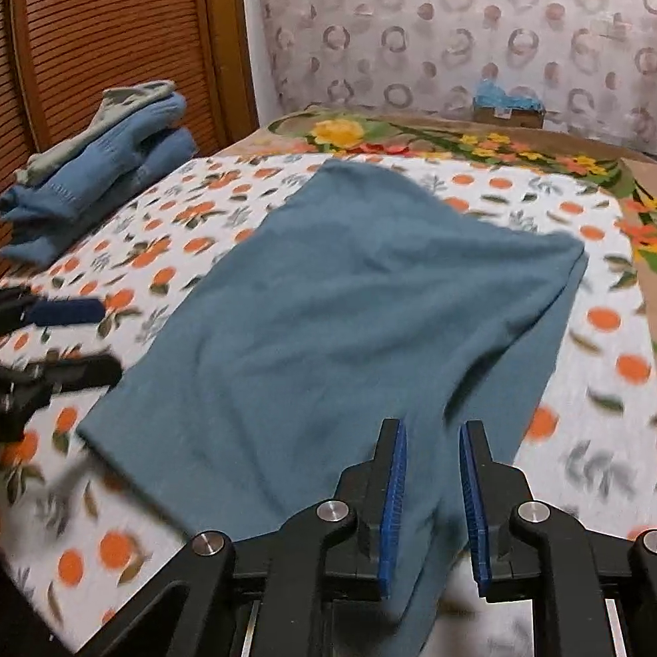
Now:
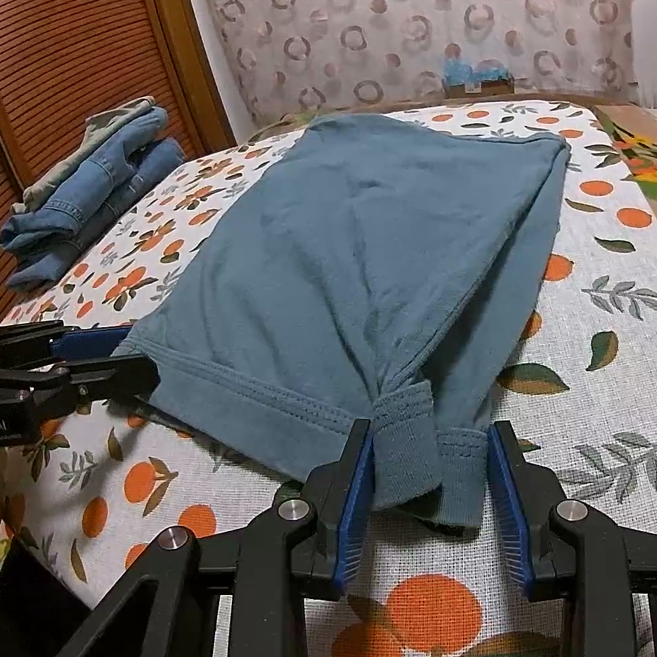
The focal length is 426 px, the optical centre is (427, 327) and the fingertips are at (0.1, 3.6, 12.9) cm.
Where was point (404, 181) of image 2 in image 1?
[410, 261]
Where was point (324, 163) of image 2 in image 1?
[331, 219]
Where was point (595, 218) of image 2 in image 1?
[594, 363]
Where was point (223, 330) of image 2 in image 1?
[201, 420]
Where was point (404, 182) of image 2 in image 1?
[409, 262]
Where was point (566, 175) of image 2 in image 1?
[576, 295]
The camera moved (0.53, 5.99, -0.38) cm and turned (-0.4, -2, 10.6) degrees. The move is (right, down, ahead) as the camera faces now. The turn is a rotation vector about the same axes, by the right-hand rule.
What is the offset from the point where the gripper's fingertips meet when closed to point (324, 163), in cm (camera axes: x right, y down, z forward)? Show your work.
Same point in image 1: (331, 219)
Lens distortion: too large to triangulate
Depth by eye ≈ 30.4 cm
Right of the camera ≈ -8.0 cm
Down from the camera ≈ -12.7 cm
From the fingertips = (right, down, depth) − fingertips = (-8.0, -12.7, 30.4) − (0.1, 3.6, 12.9) = (-8.1, -16.3, 17.5) cm
Between the fingers? no
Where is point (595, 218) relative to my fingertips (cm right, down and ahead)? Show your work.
Same point in image 1: (594, 363)
Lens distortion: too large to triangulate
Depth by eye ≈ 21.8 cm
Right of the camera ≈ 9.3 cm
Down from the camera ≈ -6.0 cm
From the fingertips = (right, down, depth) − fingertips = (9.3, -6.0, 21.8) − (0.1, 3.6, 12.9) = (9.2, -9.6, 8.9) cm
Between the fingers? no
